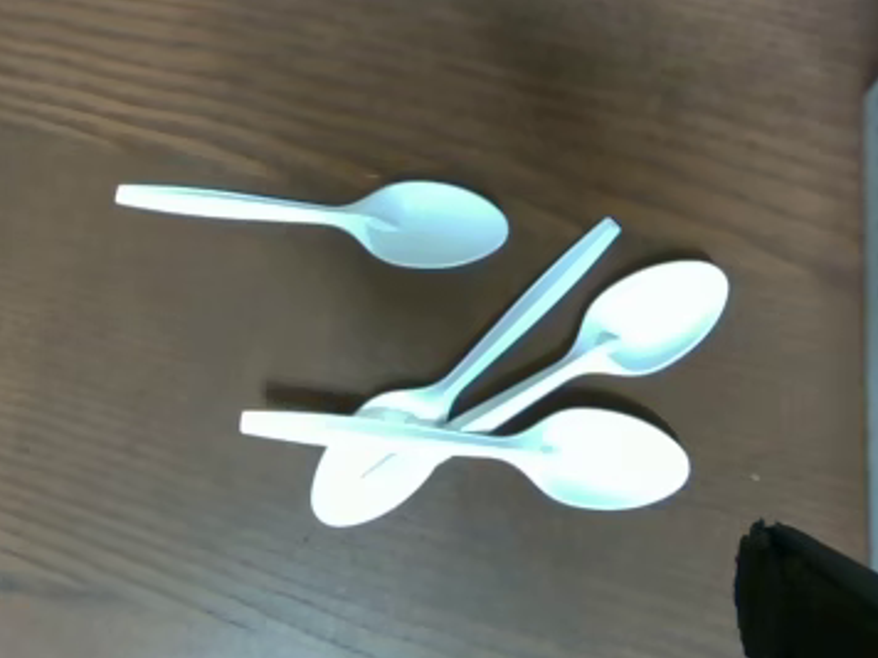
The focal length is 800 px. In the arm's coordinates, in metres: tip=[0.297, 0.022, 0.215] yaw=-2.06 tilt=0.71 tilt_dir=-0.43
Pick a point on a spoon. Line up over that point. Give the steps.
Spoon: at (430, 225)
Spot straight below the gripper: (377, 517)
Gap right in the image ≈ 0.022 m
Gap up in the image ≈ 0.116 m
Image right, in the arm's axes = (cos(yaw), sin(yaw)) = (cos(-2.06), sin(-2.06)) = (-0.470, -0.883)
Image up, in the arm's axes = (-sin(yaw), cos(yaw)) = (0.883, -0.470)
Move = gap right × image right + gap up × image up = 0.022 × (-0.470, -0.883) + 0.116 × (0.883, -0.470) = (0.092, -0.074) m
New position = tip + move = (0.297, 0.022) + (0.092, -0.074) = (0.389, -0.052) m
Length of the move = √(0.092² + (-0.074)²) = 0.118 m
Lined up before moving (within 0.02 m)? 0.118 ≥ 0.02, so no
